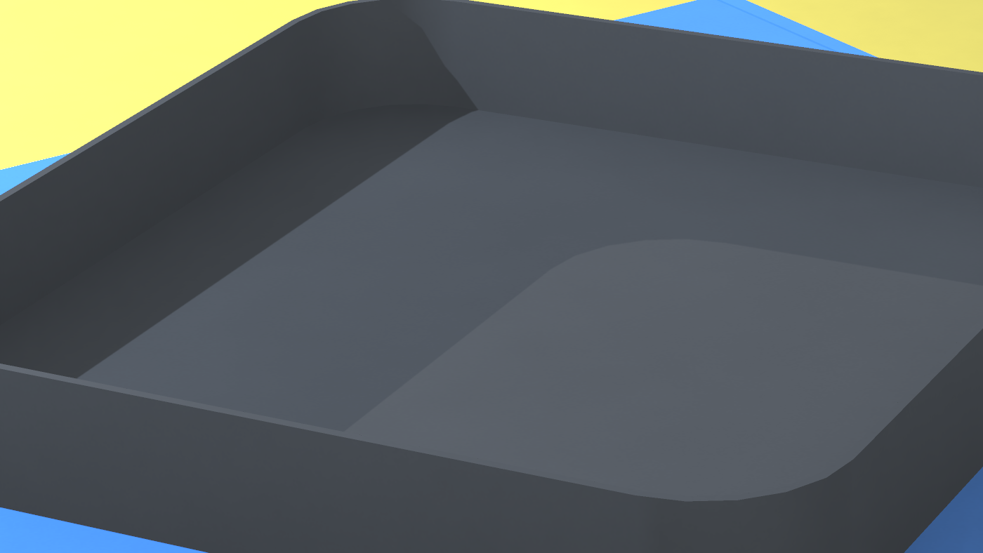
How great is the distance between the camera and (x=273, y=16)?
2.870m

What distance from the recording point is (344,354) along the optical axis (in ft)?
2.703

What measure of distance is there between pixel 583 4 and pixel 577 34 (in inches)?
76.46

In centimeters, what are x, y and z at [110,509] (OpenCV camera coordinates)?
(-7.4, 4.5, 75.5)

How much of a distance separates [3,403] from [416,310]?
0.387 feet

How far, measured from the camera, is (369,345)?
828 mm

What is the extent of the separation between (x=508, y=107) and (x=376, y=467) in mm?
246

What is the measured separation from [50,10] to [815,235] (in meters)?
2.070

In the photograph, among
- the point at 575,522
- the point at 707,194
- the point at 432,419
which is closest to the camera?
the point at 575,522

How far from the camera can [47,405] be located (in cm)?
75.3

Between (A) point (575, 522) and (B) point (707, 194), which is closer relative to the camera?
(A) point (575, 522)

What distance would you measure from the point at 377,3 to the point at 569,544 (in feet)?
0.901

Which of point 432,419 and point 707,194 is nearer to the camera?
point 432,419

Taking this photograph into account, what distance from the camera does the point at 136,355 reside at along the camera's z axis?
0.827 metres

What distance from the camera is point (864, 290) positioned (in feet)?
2.778

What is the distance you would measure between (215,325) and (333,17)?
5.21 inches

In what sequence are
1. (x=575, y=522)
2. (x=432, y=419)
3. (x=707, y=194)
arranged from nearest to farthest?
(x=575, y=522)
(x=432, y=419)
(x=707, y=194)

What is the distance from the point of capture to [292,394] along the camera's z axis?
80.6 cm

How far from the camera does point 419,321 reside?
33.01 inches

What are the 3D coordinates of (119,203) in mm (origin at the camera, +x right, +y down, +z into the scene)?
(-84, -17, 879)

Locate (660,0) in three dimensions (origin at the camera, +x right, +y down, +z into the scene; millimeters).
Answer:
(124, -203, 2876)

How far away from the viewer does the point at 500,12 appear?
944 millimetres
